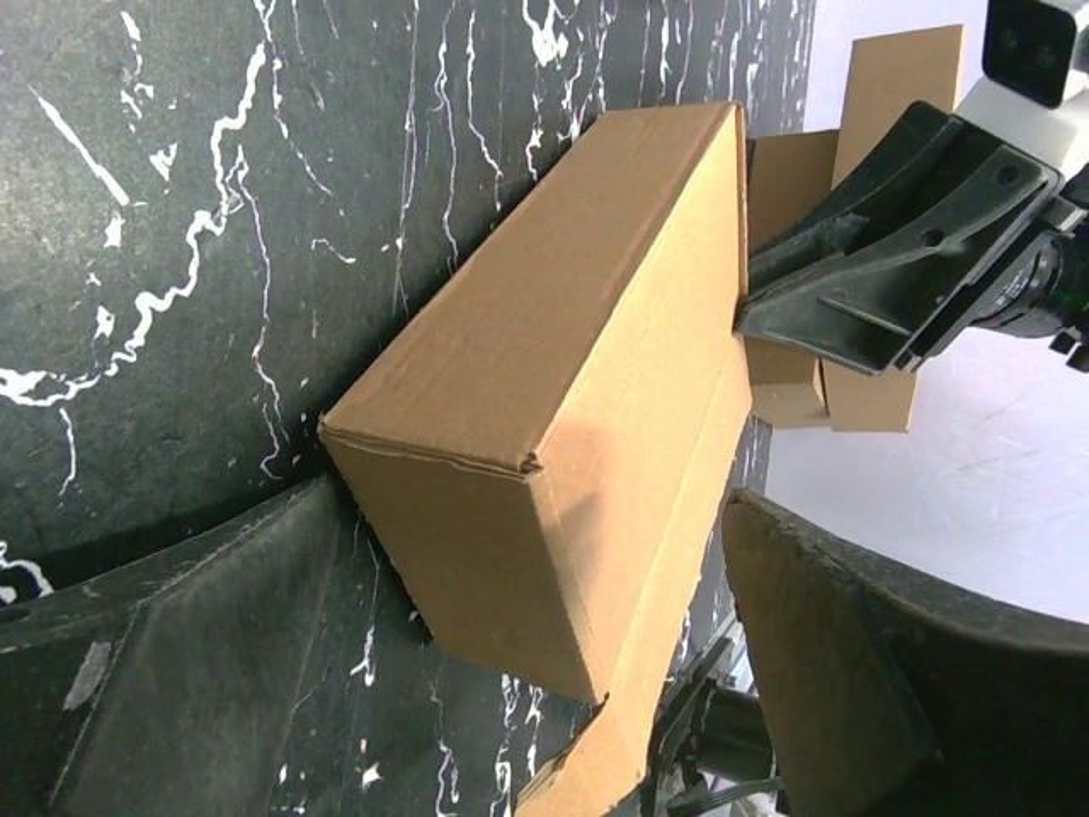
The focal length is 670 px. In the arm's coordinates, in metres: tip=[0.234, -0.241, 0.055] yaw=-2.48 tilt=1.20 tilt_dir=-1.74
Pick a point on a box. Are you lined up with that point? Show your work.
Box: at (531, 450)
Where the gripper would land if lowered vertically: (524, 497)
Error right in the image: about -0.021 m
Error up in the image: about 0.017 m
Image right, in the arm's axes = (cos(yaw), sin(yaw)) = (cos(-2.48), sin(-2.48)) = (-0.789, -0.614)
Image up, in the arm's axes = (-sin(yaw), cos(yaw)) = (0.614, -0.789)
Move = error right * image right + error up * image up = -0.021 * (-0.789, -0.614) + 0.017 * (0.614, -0.789) = (0.027, -0.001) m
Goal = tip + move = (0.234, -0.241) + (0.027, -0.001) = (0.261, -0.242) m
Distance to move = sqrt(0.027^2 + (-0.001)^2) = 0.027 m
Lined up (within 0.02 m)? 0.027 >= 0.02, so no
